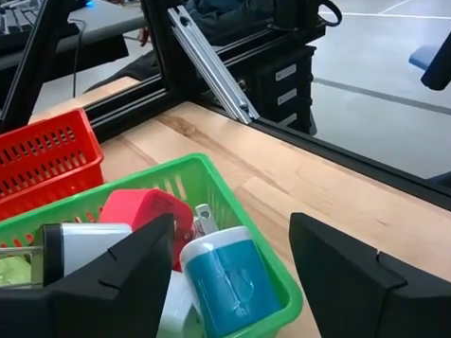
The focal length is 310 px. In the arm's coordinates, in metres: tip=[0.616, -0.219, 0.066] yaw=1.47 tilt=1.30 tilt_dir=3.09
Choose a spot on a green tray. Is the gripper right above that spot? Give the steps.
Green tray: pixel (188, 176)
Going straight down, the gripper lands at: (237, 240)
Offset right in the image ~ -0.026 m
Offset up in the image ~ 0.066 m
Image right, in the arm's axes = (cos(yaw), sin(yaw)) = (cos(1.47), sin(1.47)) = (0.101, 0.995)
Image up, in the arm's axes = (-sin(yaw), cos(yaw)) = (-0.995, 0.101)
Move = offset right * image right + offset up * image up = -0.026 * (0.101, 0.995) + 0.066 * (-0.995, 0.101) = (-0.068, -0.019) m
Goal = tip + move = (0.616, -0.219) + (-0.068, -0.019) = (0.548, -0.238) m
Distance to move = sqrt((-0.068)**2 + (-0.019)**2) = 0.071 m
Lined up (within 0.02 m)? 0.071 >= 0.02, so no
